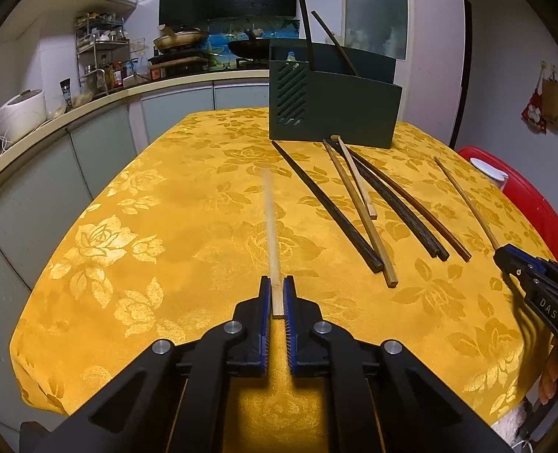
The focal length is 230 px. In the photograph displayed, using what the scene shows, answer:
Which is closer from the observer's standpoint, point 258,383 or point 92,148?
point 258,383

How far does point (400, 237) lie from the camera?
0.550 feet

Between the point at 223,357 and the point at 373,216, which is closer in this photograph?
the point at 223,357

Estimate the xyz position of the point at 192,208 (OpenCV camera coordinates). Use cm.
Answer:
(-7.6, -1.6, 19.1)

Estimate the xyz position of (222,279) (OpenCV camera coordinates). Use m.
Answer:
(-0.035, 0.033, 0.134)

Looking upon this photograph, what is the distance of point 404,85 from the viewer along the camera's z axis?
659 mm

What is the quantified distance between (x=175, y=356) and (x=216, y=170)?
220 millimetres

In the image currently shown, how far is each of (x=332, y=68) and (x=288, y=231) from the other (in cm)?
28.9

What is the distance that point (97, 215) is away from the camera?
0.181m

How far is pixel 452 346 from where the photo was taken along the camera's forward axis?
0.306ft

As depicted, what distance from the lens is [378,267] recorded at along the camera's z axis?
0.139 meters

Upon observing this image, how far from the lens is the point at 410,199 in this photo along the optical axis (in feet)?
0.686

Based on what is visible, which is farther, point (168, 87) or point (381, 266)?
point (168, 87)

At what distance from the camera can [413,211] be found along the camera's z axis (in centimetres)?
20.0

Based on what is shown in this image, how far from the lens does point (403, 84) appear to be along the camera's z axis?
0.665 m

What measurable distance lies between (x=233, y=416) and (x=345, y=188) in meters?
0.214

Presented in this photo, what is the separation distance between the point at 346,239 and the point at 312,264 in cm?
3.9
